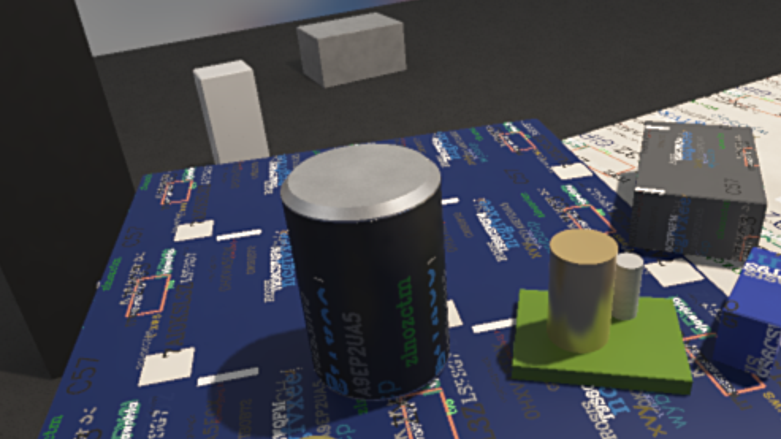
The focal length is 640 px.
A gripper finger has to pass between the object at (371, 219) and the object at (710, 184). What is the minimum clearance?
6 in.
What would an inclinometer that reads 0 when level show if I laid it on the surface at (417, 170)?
0°.
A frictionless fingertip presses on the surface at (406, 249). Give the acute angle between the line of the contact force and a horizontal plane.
0°.
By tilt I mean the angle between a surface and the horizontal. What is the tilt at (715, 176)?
0°.
